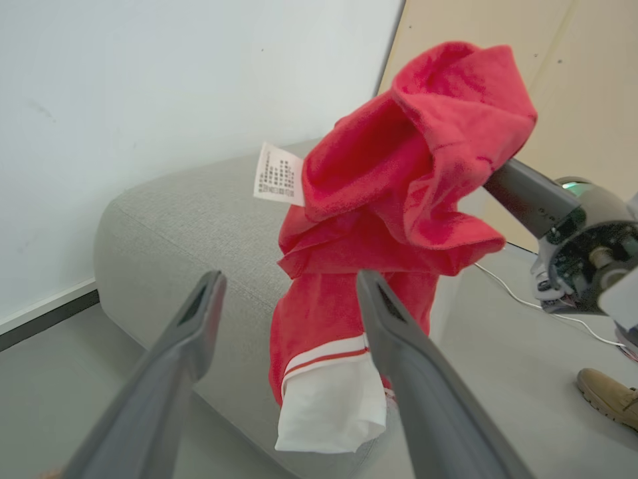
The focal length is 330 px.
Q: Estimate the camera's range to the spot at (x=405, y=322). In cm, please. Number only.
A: 8.7
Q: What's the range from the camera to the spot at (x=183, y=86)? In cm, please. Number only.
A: 68.3
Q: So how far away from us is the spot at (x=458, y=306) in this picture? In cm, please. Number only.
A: 109.8
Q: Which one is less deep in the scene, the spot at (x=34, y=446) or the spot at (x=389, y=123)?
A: spot at (x=389, y=123)
